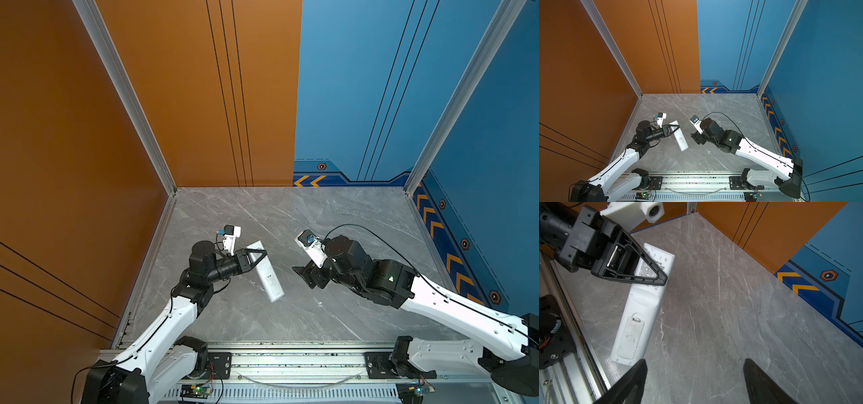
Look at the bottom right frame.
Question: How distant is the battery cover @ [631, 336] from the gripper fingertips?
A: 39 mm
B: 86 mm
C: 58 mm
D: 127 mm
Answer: D

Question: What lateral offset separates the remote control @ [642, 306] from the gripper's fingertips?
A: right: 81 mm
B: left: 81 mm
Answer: B

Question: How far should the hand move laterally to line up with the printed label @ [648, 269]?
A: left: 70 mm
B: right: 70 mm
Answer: A

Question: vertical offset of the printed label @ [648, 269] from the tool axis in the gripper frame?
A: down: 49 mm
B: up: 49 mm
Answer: B

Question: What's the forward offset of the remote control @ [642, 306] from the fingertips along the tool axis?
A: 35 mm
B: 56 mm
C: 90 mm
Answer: C

